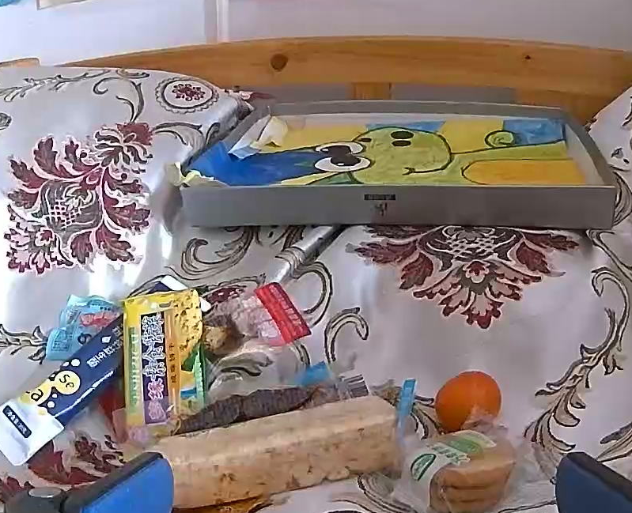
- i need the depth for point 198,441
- It's about 27.5cm away.
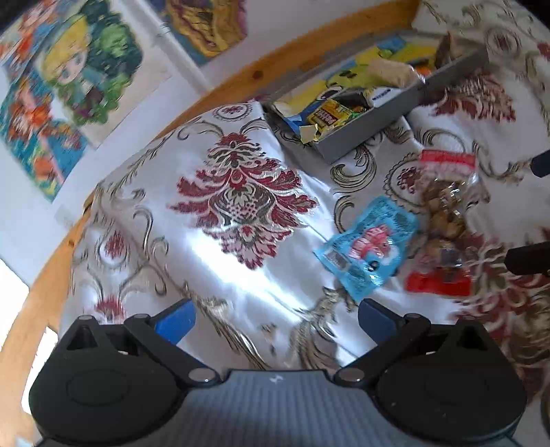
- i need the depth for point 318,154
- It's about 31.7cm away.
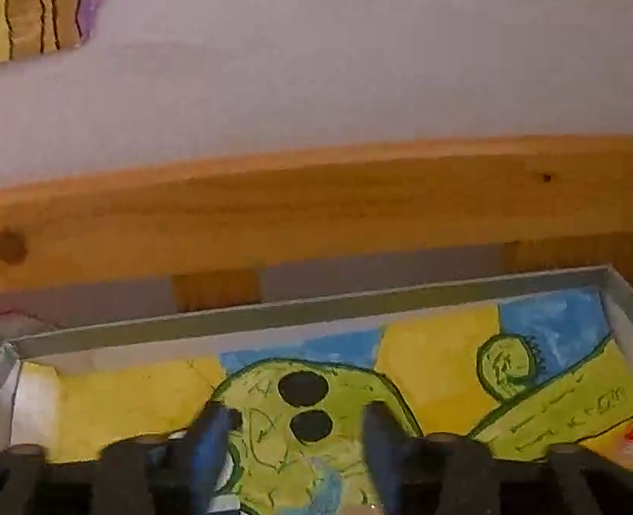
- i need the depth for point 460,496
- It's about 8.0cm away.
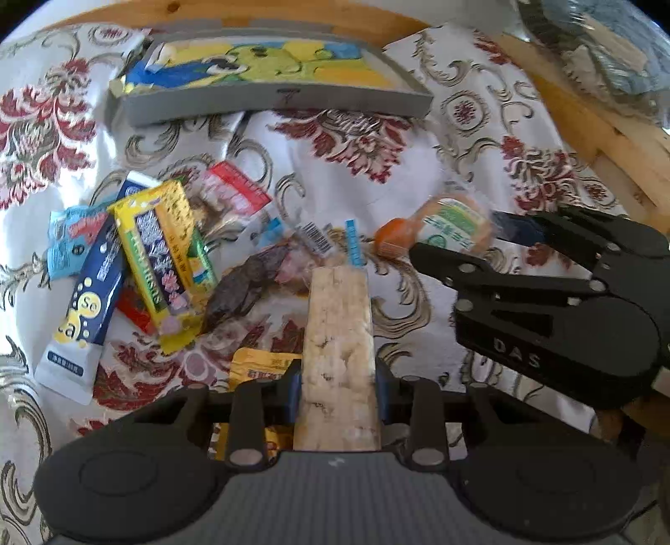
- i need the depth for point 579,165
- It's about 34.2cm away.
